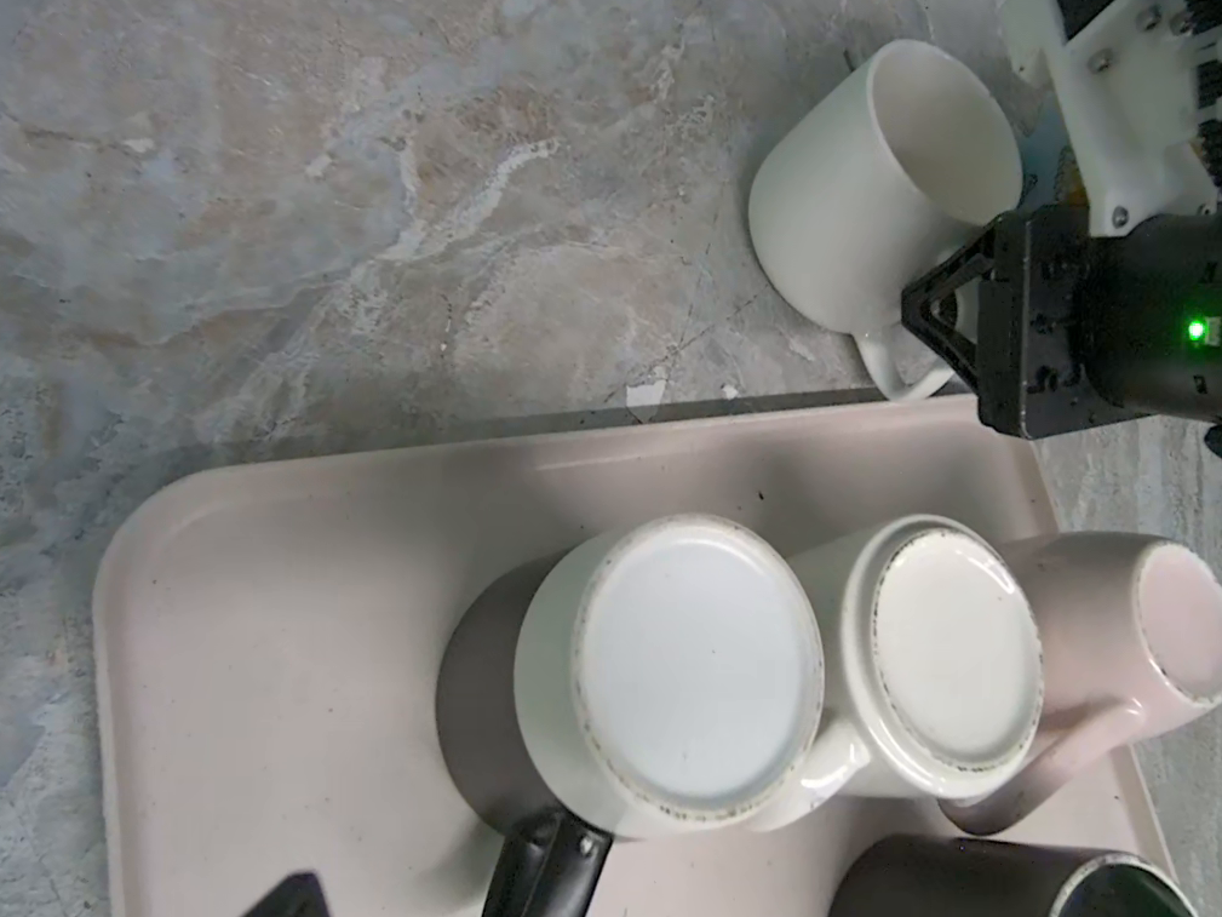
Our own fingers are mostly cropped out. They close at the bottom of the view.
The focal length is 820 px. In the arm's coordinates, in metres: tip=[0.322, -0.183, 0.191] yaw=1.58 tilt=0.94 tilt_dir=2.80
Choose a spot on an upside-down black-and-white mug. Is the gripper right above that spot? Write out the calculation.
Upside-down black-and-white mug: at (661, 674)
Going straight down, the gripper lands at: (436, 847)
Offset right in the image ≈ 0.030 m
Offset up in the image ≈ 0.037 m
Image right, in the arm's axes = (cos(yaw), sin(yaw)) = (cos(1.58), sin(1.58)) = (-0.009, 1.000)
Image up, in the arm's axes = (-sin(yaw), cos(yaw)) = (-1.000, -0.009)
Move = offset right * image right + offset up * image up = 0.030 * (-0.009, 1.000) + 0.037 * (-1.000, -0.009) = (-0.037, 0.030) m
New position = tip + move = (0.322, -0.183) + (-0.037, 0.030) = (0.285, -0.153) m
Length of the move = sqrt((-0.037)^2 + 0.030^2) = 0.048 m
Lined up (within 0.02 m)? 0.048 >= 0.02, so no
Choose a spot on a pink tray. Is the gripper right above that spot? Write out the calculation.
Pink tray: at (259, 597)
Going straight down, the gripper lands at: (436, 847)
Offset right in the image ≈ -0.058 m
Offset up in the image ≈ 0.066 m
Image right, in the arm's axes = (cos(yaw), sin(yaw)) = (cos(1.58), sin(1.58)) = (-0.009, 1.000)
Image up, in the arm's axes = (-sin(yaw), cos(yaw)) = (-1.000, -0.009)
Move = offset right * image right + offset up * image up = -0.058 * (-0.009, 1.000) + 0.066 * (-1.000, -0.009) = (-0.065, -0.059) m
New position = tip + move = (0.322, -0.183) + (-0.065, -0.059) = (0.257, -0.242) m
Length of the move = sqrt((-0.065)^2 + (-0.059)^2) = 0.088 m
Lined up (within 0.02 m)? 0.088 >= 0.02, so no
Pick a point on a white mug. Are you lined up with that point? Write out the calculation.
White mug: at (877, 195)
Going straight down, the gripper lands at: (436, 847)
Offset right in the image ≈ 0.130 m
Offset up in the image ≈ 0.214 m
Image right, in the arm's axes = (cos(yaw), sin(yaw)) = (cos(1.58), sin(1.58)) = (-0.009, 1.000)
Image up, in the arm's axes = (-sin(yaw), cos(yaw)) = (-1.000, -0.009)
Move = offset right * image right + offset up * image up = 0.130 * (-0.009, 1.000) + 0.214 * (-1.000, -0.009) = (-0.215, 0.128) m
New position = tip + move = (0.322, -0.183) + (-0.215, 0.128) = (0.107, -0.055) m
Length of the move = sqrt((-0.215)^2 + 0.128^2) = 0.250 m
Lined up (within 0.02 m)? 0.250 >= 0.02, so no
